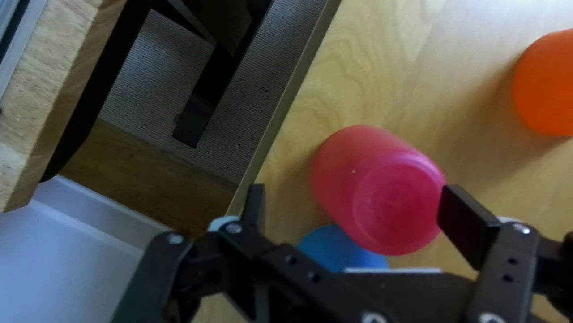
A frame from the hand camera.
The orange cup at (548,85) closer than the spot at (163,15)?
yes
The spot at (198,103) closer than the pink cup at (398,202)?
no
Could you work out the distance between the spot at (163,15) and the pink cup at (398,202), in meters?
Around 0.91 meters.
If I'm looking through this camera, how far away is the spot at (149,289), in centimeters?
It's about 9 centimeters away.
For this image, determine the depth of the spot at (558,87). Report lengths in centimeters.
20 centimeters.
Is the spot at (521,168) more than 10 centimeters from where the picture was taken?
yes
